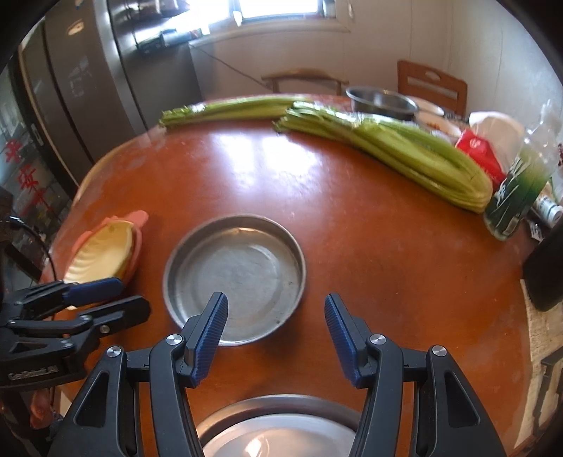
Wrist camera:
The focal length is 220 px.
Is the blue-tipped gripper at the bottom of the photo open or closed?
The gripper is open, with its blue fingertips apart.
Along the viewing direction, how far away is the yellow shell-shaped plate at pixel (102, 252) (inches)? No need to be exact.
The depth is 9in.
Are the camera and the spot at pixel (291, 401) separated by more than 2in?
yep
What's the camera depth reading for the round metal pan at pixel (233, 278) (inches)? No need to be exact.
About 8in from the camera.
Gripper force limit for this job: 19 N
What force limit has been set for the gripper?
19 N
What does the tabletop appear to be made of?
Polished reddish-brown wood
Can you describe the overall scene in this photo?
A glossy reddish-brown table holds shallow round metal dishes, a yellow dish on the left, and long green stalks lying toward the back. Black gripper arms with blue tips reach in from the bottom and left edges. Behind the table are wooden chairs, a bright window and a tall dark cabinet or appliance.
